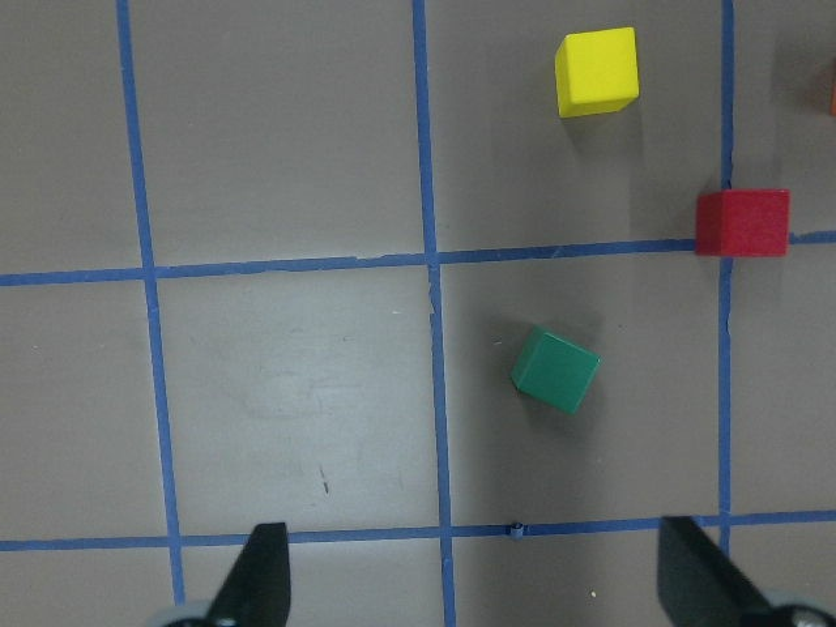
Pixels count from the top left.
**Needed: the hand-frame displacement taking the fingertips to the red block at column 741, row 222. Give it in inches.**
Right by 8.7 inches, up by 3.7 inches, forward by 11.7 inches

